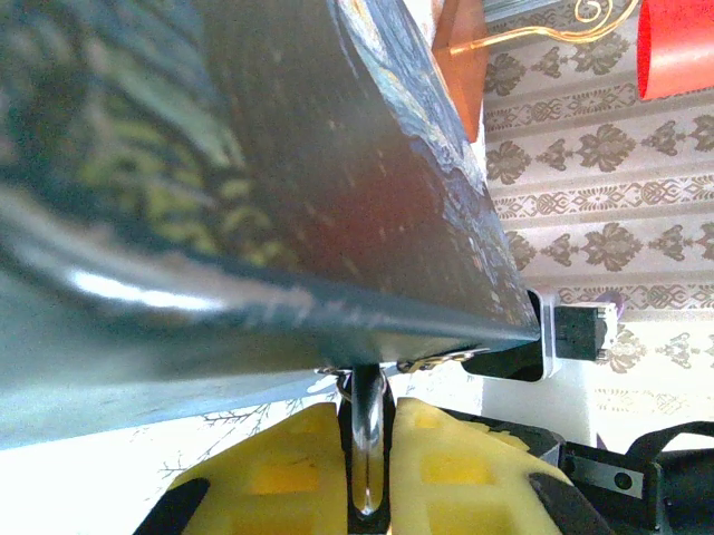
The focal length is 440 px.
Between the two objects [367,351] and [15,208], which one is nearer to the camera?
[15,208]

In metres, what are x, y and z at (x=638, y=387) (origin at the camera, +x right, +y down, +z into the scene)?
(0.368, 0.158, 0.569)

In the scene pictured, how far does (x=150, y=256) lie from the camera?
0.115 feet

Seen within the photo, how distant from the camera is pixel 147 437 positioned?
13.6cm

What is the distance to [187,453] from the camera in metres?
0.150

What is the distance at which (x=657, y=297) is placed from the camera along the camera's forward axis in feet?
1.856

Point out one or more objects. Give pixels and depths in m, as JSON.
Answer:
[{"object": "shackle", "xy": [366, 439], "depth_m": 0.076}]

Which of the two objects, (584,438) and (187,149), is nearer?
(187,149)

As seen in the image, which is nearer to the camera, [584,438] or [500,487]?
[500,487]

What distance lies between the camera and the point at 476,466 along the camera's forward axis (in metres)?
0.070

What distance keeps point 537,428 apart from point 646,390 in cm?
50.3

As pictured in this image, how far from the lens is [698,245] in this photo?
1.801ft

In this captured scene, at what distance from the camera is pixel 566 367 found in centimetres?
19.0

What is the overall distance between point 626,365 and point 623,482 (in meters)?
0.488

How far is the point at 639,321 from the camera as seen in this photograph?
0.573 meters

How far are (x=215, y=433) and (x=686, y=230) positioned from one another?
2.061ft

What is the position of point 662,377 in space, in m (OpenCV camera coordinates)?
(0.390, 0.141, 0.557)

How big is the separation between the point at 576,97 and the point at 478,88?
8.12 inches
